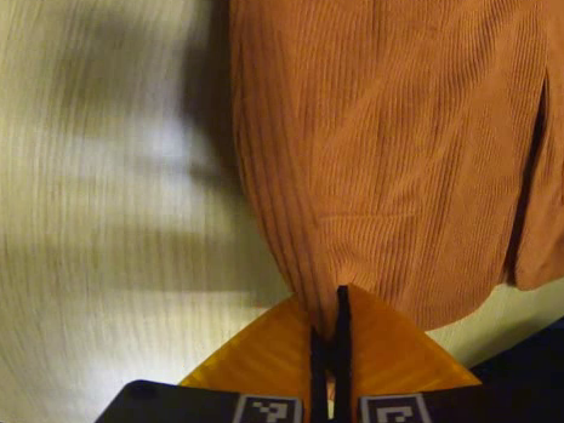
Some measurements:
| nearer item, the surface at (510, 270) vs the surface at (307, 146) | The surface at (307, 146) |
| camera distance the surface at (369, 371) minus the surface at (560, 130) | -17.0 cm |
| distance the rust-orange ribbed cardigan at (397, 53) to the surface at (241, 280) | 15.3 cm |
